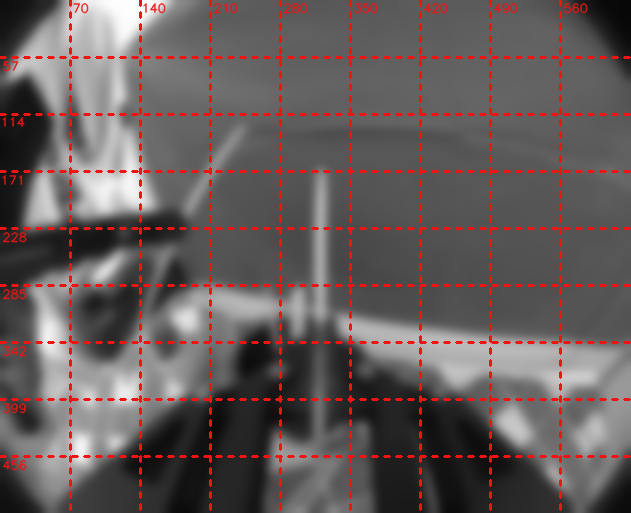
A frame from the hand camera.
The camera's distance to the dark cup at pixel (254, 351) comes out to 23.7 centimetres.
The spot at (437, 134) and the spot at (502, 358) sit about 38.8 centimetres from each other.
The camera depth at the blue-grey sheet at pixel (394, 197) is 26.4 centimetres.
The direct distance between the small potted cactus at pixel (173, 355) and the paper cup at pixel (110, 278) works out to 30.5 centimetres.
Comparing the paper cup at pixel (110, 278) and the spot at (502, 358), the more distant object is the paper cup at pixel (110, 278).
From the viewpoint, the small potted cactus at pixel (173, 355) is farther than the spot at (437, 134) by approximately 11.6 centimetres.
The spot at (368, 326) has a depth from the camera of 42.0 centimetres.
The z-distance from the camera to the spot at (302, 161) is 28.0 centimetres.
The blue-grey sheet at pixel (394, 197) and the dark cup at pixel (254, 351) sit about 23.1 centimetres from each other.
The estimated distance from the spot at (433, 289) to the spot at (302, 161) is 25.2 centimetres.
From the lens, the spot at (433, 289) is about 32.0 centimetres away.
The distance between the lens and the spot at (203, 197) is 39.1 centimetres.
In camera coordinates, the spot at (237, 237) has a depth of 41.9 centimetres.
